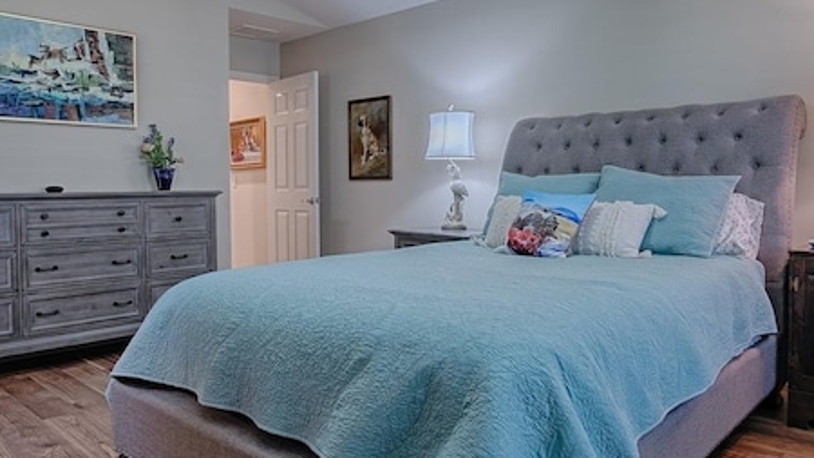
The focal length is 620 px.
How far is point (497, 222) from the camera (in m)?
3.19
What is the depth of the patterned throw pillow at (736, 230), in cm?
287.7
